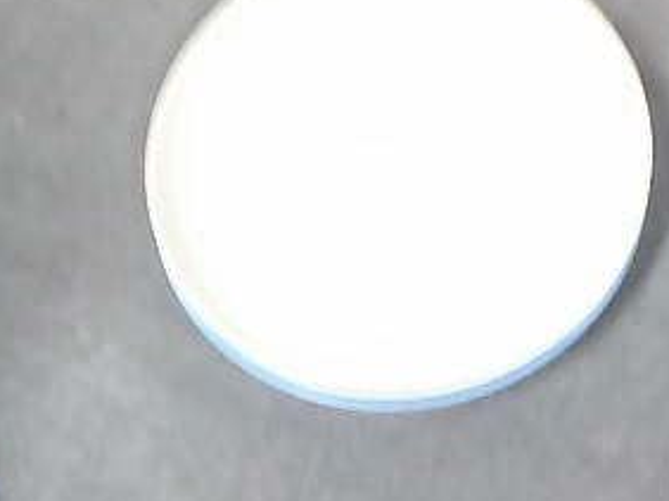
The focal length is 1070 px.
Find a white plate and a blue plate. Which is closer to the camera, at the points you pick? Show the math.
White plate: pixel (402, 162), depth ≈ 46.3 cm
Blue plate: pixel (342, 390), depth ≈ 40.7 cm
Depths: 40.7 < 46.3
Closer to the camera: blue plate
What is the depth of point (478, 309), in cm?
42.5
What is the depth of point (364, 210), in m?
0.454
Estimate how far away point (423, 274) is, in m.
0.437
